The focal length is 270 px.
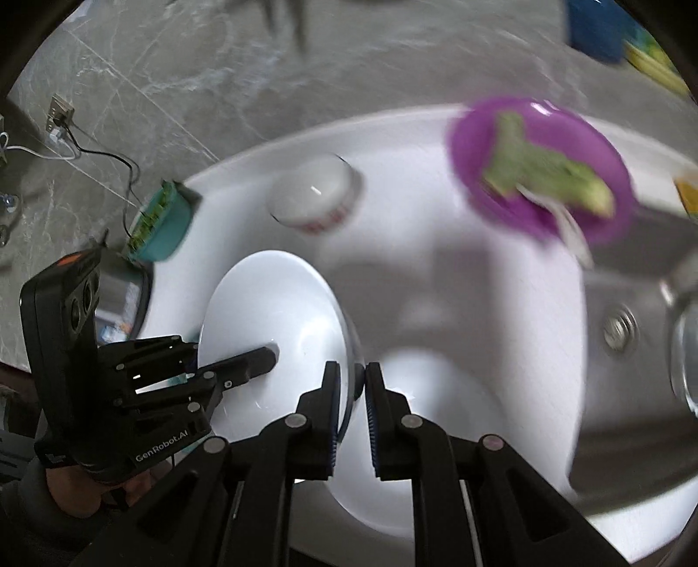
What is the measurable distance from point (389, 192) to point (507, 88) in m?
0.222

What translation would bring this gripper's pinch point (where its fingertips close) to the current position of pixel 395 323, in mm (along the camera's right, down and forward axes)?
(47, -2, 156)

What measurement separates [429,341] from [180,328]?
42.1 centimetres

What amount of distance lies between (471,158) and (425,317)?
18.3 cm

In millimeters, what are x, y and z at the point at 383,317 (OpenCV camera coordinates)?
(35, 29, 293)

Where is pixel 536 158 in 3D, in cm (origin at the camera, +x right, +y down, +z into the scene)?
(21.3, -15.2, 22.4)

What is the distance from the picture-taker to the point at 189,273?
17.83 inches

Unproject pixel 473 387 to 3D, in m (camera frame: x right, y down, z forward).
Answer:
(0.121, 0.095, 0.233)

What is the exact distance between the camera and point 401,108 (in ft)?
0.968

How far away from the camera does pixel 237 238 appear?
0.423 meters

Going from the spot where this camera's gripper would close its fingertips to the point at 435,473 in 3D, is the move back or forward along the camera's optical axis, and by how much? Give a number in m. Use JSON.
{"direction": "back", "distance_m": 0.076}

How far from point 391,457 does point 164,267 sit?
0.636m

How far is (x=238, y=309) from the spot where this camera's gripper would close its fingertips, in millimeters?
86

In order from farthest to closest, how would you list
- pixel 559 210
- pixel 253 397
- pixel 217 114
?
pixel 217 114, pixel 559 210, pixel 253 397

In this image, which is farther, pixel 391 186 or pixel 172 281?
pixel 172 281

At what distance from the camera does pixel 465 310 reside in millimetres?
262

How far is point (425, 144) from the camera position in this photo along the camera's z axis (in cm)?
33.3

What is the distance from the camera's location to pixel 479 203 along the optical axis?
0.944ft

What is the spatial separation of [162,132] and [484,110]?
20.74 inches

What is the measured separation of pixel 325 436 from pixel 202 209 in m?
0.583

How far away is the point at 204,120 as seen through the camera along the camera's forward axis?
1.080ft

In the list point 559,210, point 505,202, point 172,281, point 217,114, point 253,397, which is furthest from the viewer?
point 172,281

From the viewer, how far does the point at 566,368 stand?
19.9cm

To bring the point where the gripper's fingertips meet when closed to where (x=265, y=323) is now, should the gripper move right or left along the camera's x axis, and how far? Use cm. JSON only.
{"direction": "left", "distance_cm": 5.7}

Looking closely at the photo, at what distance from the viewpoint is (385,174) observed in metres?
0.348

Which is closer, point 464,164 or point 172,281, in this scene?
point 464,164

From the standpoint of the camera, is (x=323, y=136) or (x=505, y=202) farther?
(x=323, y=136)
